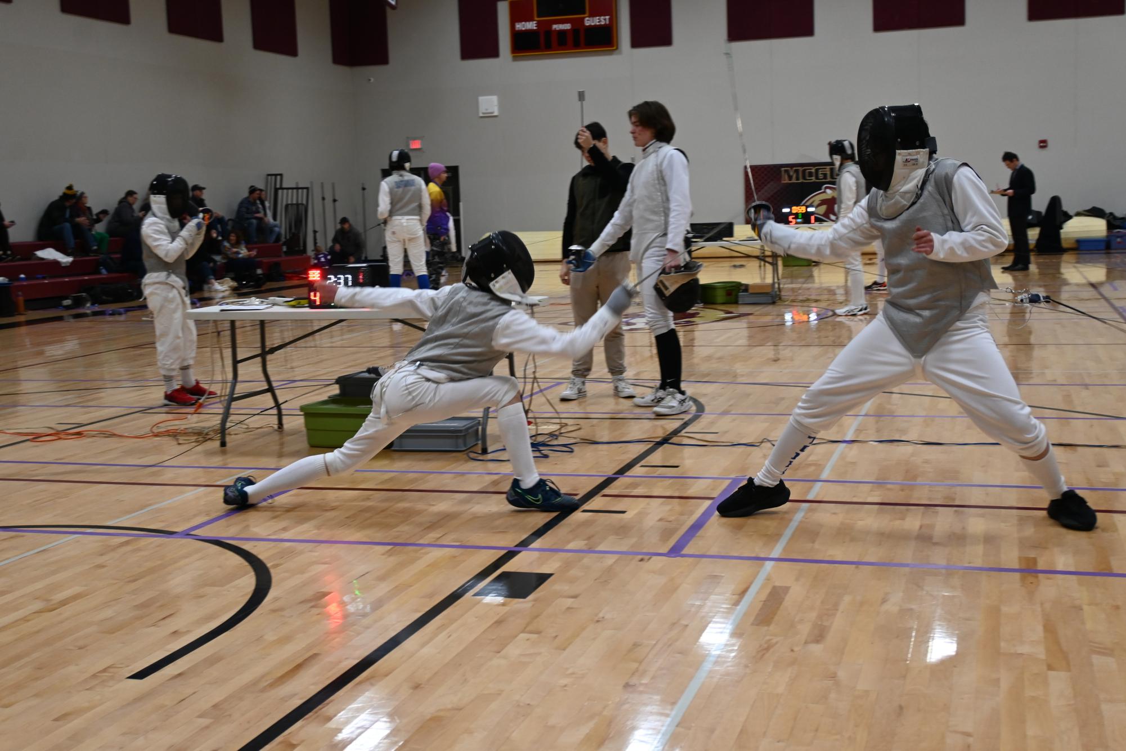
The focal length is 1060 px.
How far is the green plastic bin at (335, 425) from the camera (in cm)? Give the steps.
Opposite edges: (299, 409), (371, 409)
Real size ≈ 34.9 cm
Apparent size = 371 - 299 = 72 px
Distance from the camera = focal length × real size / apparent size = 1060 × 34.9 / 72 = 513.8 cm
